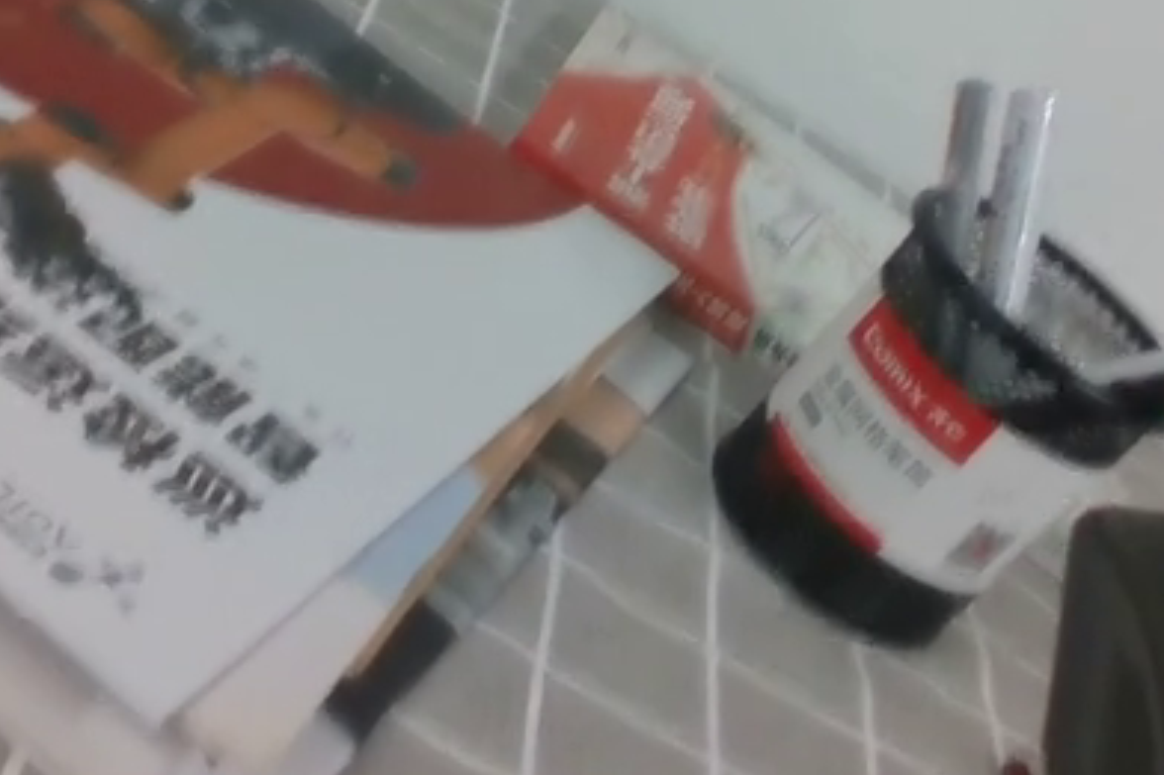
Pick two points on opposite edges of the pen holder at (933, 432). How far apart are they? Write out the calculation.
Actual size: about 12.8 cm
Edges: (805, 599), (1077, 262)
Apparent size = sqrt((1077 - 805)^2 + (599 - 262)^2) = 433 px
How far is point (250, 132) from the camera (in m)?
0.50
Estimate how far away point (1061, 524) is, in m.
0.62
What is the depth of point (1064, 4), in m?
0.77
